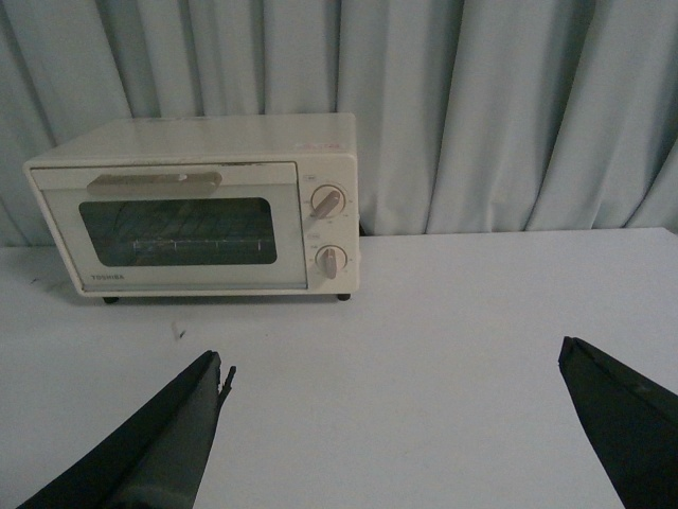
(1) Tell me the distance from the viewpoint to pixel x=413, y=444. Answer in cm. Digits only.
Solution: 36.4
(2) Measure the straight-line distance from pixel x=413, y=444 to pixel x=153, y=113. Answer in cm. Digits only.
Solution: 50.6
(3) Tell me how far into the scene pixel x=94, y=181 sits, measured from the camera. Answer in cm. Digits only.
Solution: 40.8
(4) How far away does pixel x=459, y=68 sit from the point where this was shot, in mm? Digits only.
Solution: 504
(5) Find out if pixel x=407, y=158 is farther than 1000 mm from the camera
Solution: no
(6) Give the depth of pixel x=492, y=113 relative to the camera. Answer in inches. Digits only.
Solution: 20.9
